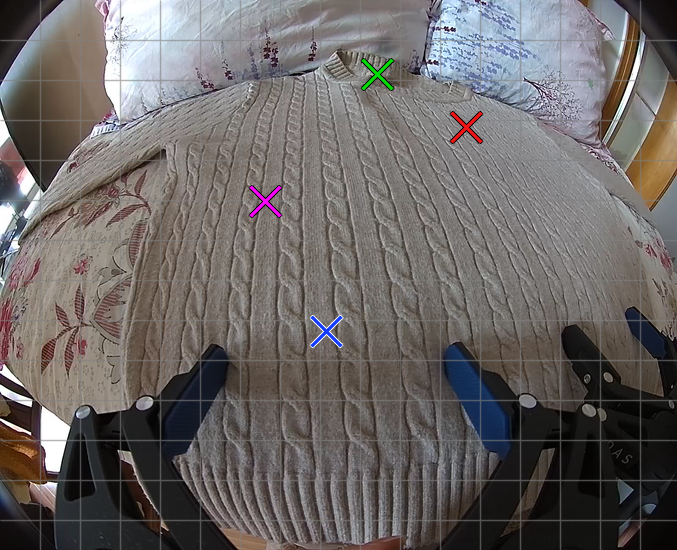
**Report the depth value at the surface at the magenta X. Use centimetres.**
15.4 cm

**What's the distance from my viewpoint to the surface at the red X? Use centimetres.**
22.1 cm

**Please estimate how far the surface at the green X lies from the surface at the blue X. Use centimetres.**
33.4 cm

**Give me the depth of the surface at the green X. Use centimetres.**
26.5 cm

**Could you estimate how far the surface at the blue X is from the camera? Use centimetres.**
11.4 cm

